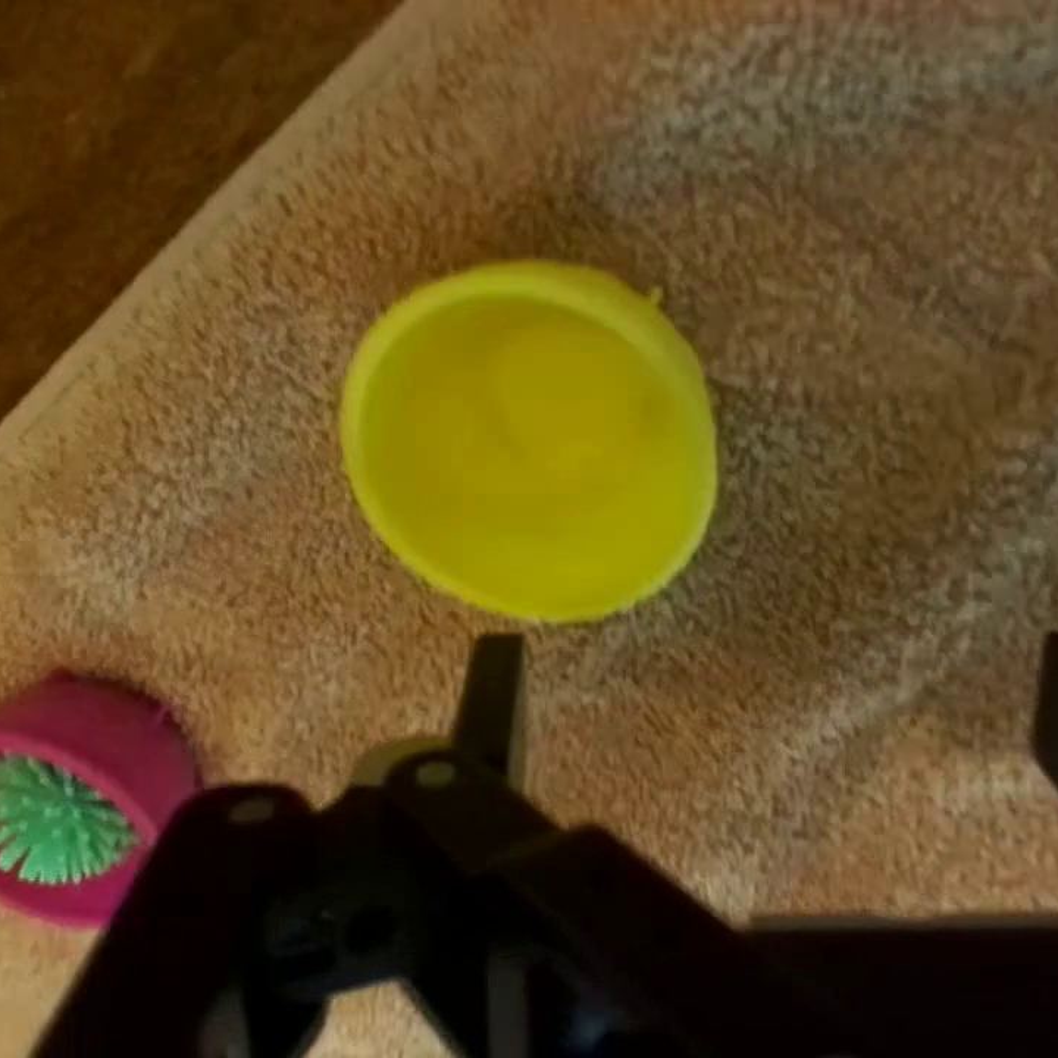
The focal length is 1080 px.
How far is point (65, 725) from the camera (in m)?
0.232
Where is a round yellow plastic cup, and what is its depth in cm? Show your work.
Location: (525, 413)
Opposite edges: (343, 441), (714, 441)
Size in pixels = 714 - 343 = 371 px
True size ≈ 6.2 cm
Depth = focal length * true size / size in pixels = 1080 * 6.2 / 371 = 18.0 cm
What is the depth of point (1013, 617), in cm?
20.7
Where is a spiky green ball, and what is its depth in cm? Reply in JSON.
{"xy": [60, 835], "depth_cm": 24.1}
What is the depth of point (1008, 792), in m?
0.229
